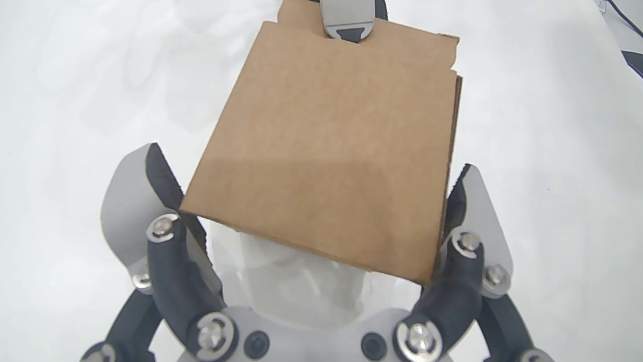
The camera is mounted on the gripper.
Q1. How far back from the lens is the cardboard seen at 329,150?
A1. 9.5 cm

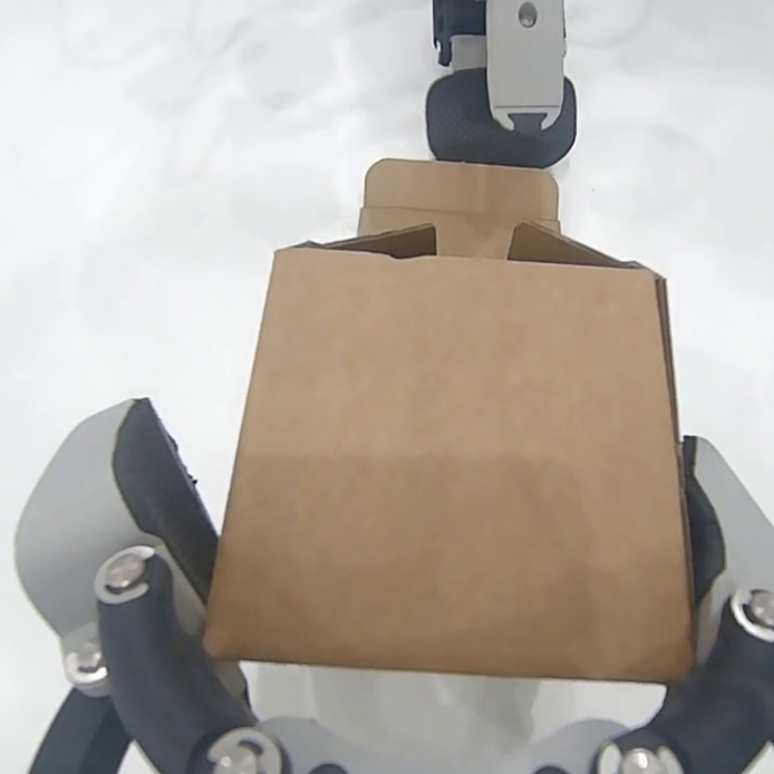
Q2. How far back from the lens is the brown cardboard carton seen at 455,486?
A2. 9.4 cm

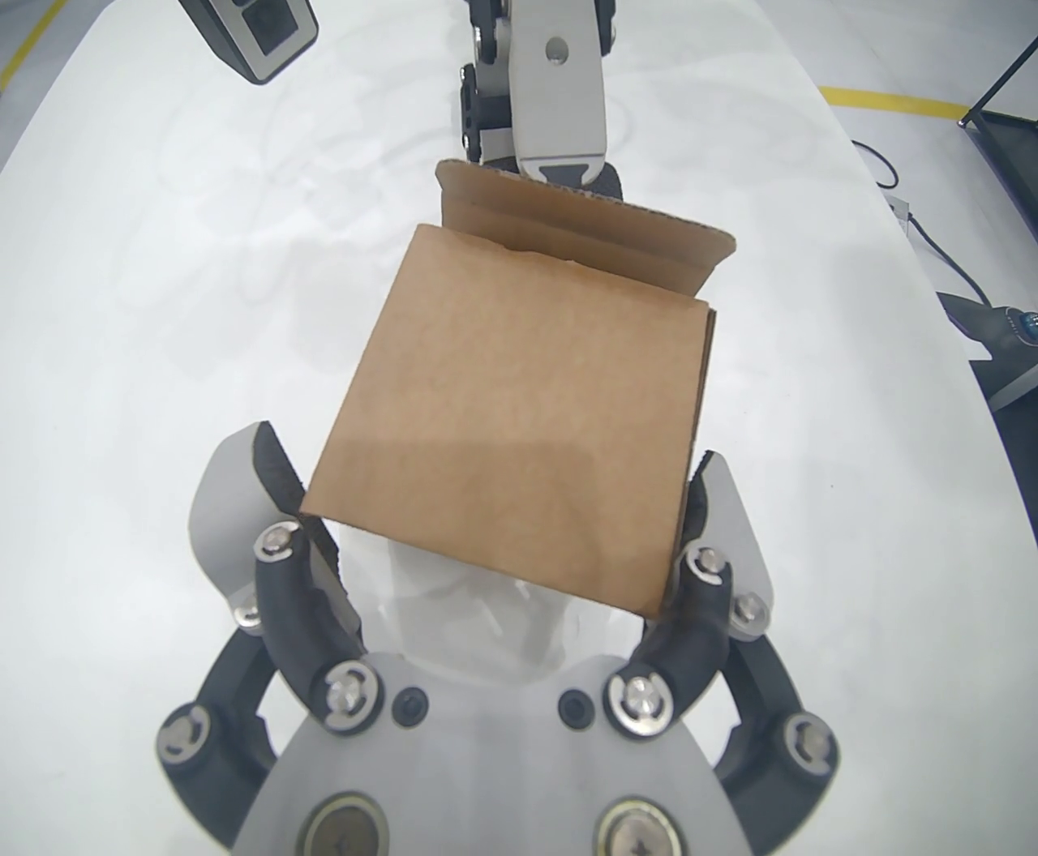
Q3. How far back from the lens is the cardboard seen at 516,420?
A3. 9.1 cm

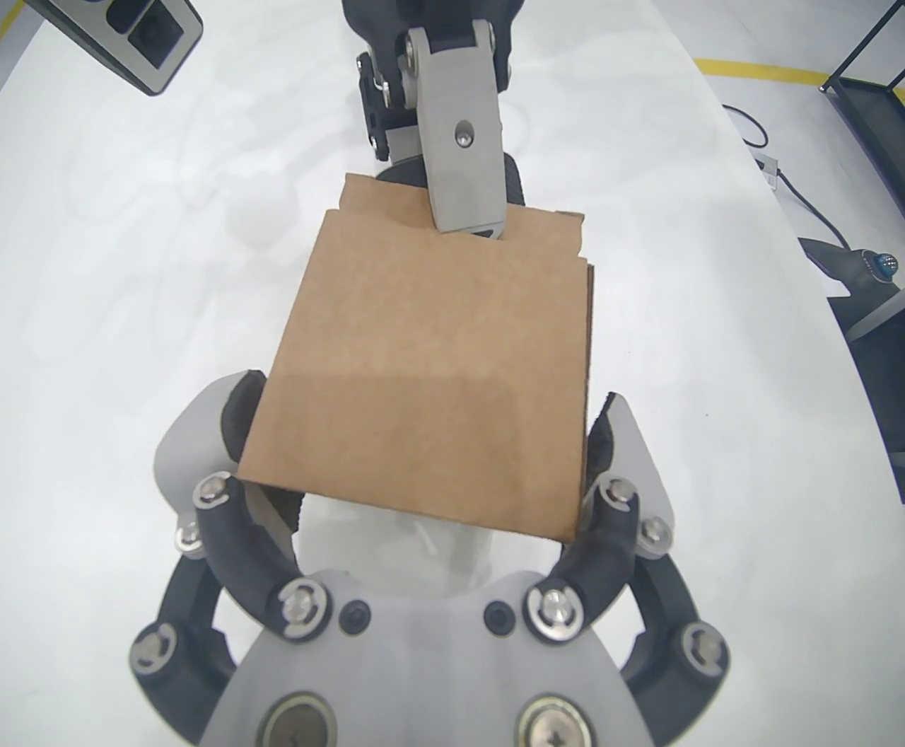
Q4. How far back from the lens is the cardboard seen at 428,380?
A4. 8.7 cm

